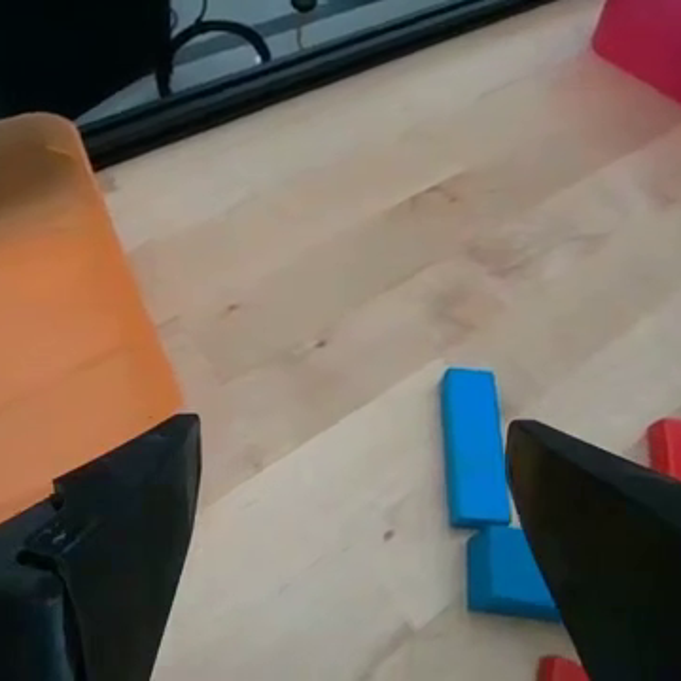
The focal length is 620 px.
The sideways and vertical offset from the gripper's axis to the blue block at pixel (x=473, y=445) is 7 cm to the right and 9 cm down.
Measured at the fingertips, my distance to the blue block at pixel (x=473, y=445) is 19 cm.
